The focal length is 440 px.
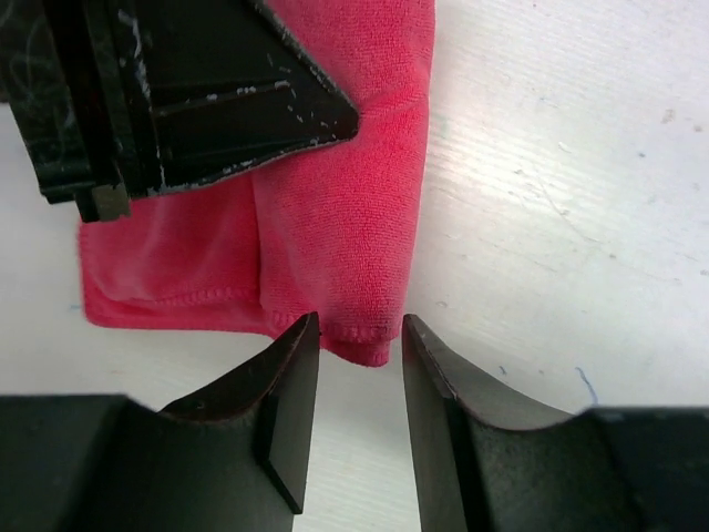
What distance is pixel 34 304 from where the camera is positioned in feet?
0.717

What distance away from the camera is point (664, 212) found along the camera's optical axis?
206mm

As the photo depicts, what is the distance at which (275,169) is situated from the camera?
6.62 inches

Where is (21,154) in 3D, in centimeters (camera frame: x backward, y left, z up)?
(-20.7, 16.4, 5.7)

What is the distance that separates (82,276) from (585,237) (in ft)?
0.775

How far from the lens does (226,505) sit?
0.060 meters

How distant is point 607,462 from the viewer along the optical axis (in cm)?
3.2

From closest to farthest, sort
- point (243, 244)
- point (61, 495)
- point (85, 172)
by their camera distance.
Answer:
point (61, 495)
point (85, 172)
point (243, 244)

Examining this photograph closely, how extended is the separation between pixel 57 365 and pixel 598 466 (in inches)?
10.32

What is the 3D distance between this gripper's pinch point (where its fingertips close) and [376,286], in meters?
0.019

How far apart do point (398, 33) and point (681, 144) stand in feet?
0.477

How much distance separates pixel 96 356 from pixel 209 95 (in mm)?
166

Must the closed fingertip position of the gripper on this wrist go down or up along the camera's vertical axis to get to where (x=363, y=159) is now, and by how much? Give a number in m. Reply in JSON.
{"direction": "up", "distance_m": 0.061}

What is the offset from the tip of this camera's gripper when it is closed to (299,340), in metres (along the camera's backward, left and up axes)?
(0.034, 0.015, 0.000)

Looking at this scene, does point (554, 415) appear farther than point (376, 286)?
No

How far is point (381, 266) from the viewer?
0.163 m

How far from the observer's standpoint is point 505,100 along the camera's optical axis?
0.199m

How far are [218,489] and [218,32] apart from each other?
114 mm

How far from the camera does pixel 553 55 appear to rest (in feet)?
0.642

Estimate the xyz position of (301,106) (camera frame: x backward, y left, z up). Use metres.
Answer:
(-0.145, 0.021, 0.056)

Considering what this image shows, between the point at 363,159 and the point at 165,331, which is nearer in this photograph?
the point at 363,159

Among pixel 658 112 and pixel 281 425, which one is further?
pixel 658 112

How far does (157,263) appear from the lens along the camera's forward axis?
183mm

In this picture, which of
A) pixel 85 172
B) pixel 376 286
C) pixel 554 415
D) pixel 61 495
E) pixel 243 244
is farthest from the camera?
pixel 243 244

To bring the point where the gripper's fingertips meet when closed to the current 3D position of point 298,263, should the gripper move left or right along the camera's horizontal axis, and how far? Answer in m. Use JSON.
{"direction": "left", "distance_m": 0.024}

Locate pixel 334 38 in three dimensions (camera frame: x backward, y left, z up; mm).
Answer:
(-156, 11, 85)

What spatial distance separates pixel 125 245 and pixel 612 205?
222mm
